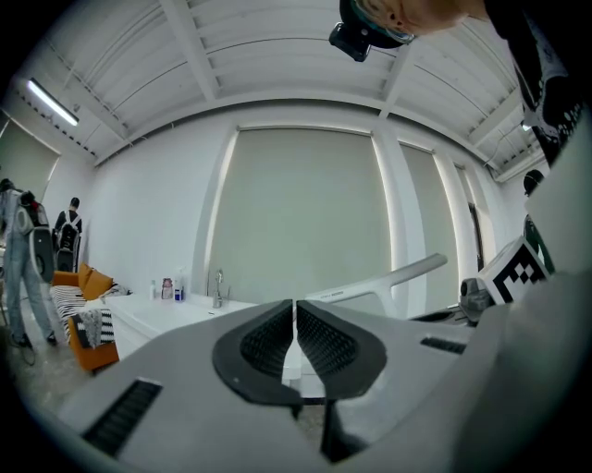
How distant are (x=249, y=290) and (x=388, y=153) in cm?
182.4

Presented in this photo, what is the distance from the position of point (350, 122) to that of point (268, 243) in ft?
5.344

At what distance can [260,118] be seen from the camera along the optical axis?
1294mm

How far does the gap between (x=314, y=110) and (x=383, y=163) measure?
0.984 m

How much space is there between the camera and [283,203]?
117.9 centimetres

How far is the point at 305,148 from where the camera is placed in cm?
132.5

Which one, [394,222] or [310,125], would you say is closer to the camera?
[394,222]

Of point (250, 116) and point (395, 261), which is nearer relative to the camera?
point (395, 261)

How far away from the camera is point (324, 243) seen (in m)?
1.101

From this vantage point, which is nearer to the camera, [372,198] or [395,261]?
[395,261]

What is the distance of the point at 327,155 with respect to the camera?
130.4cm

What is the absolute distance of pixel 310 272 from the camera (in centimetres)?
105.2

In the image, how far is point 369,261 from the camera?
1.067 m

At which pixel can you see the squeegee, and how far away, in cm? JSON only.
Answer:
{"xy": [388, 277], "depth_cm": 18.5}

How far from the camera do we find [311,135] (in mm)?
1374

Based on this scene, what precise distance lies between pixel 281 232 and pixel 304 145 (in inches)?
38.55

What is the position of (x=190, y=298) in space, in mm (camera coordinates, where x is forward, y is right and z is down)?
(796, -741, 454)

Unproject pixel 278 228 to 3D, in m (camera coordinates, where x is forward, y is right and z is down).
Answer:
(1.129, -0.135, -0.049)
